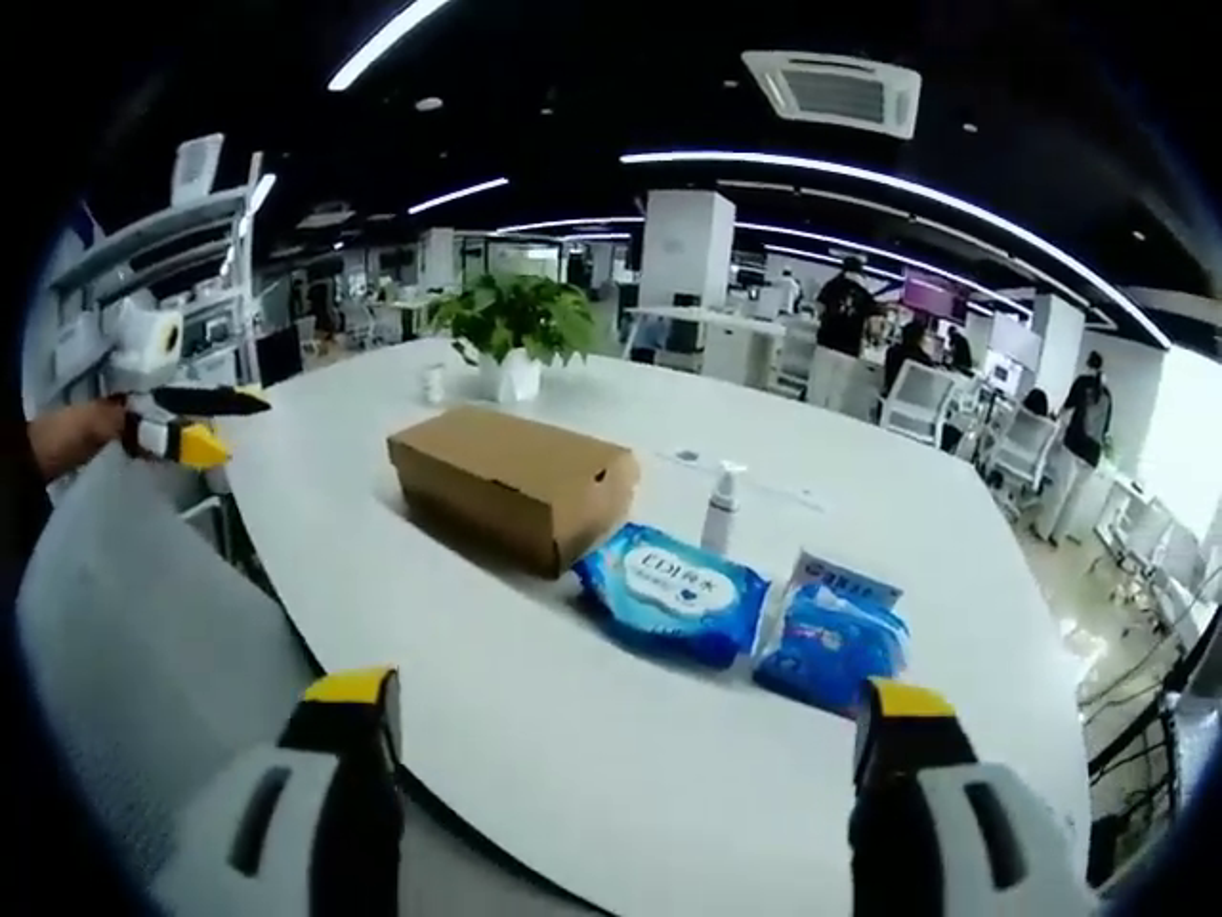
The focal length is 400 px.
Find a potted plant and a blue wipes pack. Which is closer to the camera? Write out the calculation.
Potted plant: pixel (510, 323), depth ~ 76.5 cm
Blue wipes pack: pixel (676, 600), depth ~ 34.2 cm
Compare the depths: 34.2 < 76.5
Closer to the camera: blue wipes pack
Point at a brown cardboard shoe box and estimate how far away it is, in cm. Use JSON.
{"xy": [537, 488], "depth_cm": 37.9}
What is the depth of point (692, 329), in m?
4.682
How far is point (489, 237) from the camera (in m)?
5.240
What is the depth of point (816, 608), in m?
0.300
